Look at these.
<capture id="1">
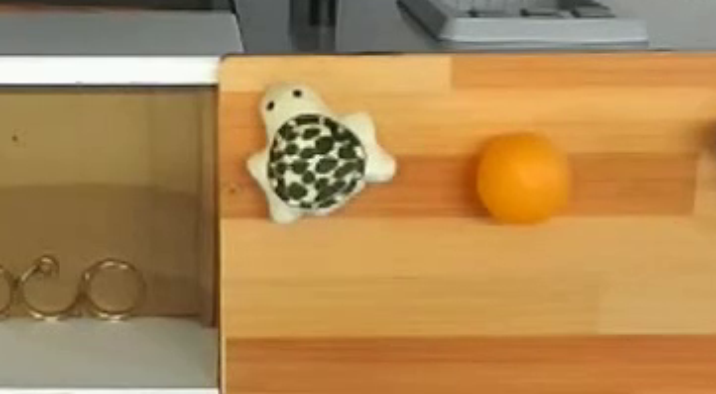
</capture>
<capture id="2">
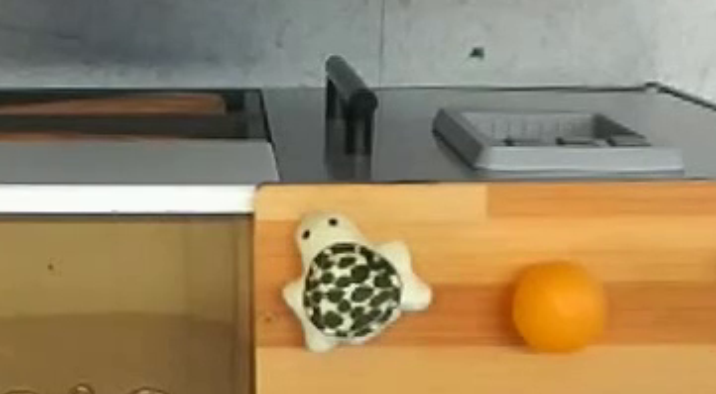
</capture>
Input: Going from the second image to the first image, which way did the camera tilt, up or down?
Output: down
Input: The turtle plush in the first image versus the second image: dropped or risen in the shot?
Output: risen
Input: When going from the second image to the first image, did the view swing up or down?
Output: down
